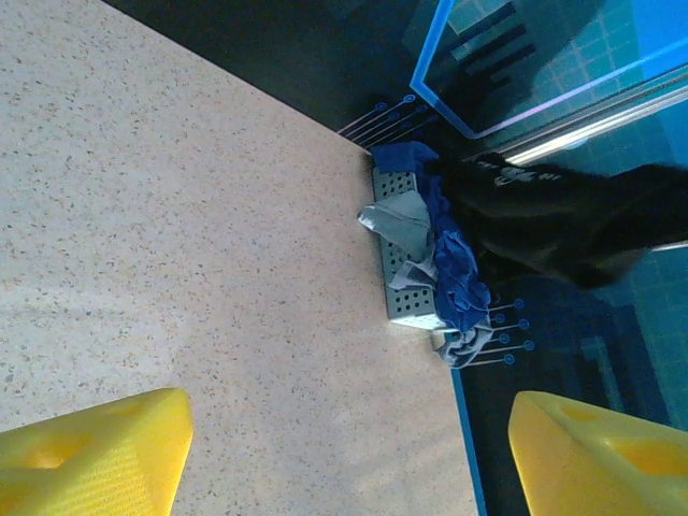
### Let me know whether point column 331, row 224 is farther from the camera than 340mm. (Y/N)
Y

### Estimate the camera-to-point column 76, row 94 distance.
351mm

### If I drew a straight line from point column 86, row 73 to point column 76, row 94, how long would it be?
25mm

